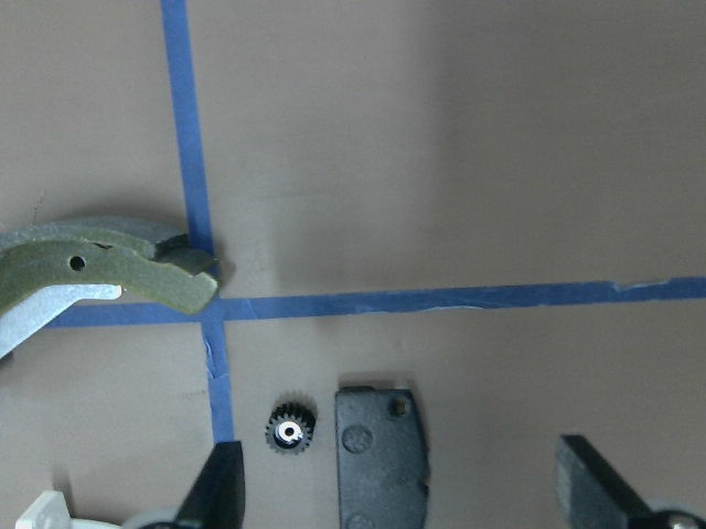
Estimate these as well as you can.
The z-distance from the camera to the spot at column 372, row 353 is 0.23 m.
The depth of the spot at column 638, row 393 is 0.23 m.
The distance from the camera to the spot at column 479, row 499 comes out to 0.24 m.
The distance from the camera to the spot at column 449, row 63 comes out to 0.20 m.
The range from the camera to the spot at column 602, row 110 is 0.20 m.
